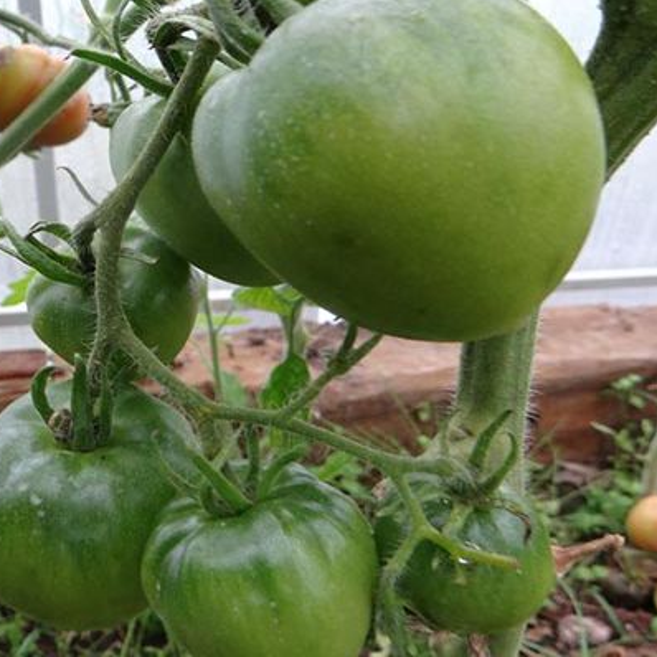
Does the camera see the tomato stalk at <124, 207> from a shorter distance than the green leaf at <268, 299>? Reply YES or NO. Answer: YES
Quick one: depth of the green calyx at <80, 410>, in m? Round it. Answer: Roughly 0.40 m from the viewpoint.
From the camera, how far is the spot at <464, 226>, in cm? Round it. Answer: 31 cm, roughly.
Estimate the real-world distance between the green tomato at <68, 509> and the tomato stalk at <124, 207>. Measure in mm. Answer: Roughly 92 mm in a straight line.
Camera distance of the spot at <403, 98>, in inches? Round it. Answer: Around 12 in.
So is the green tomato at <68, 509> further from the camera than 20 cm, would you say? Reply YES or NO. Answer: YES
